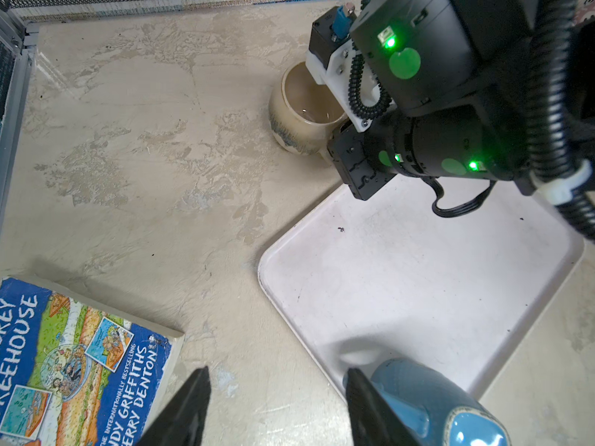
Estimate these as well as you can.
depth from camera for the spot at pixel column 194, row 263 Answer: Approximately 309 mm.
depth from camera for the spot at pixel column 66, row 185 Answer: Approximately 318 mm.
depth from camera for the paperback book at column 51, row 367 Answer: Approximately 237 mm.
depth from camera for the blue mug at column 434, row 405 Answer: Approximately 212 mm.
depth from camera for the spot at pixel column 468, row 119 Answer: Approximately 146 mm.
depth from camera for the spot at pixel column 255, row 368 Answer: Approximately 285 mm.
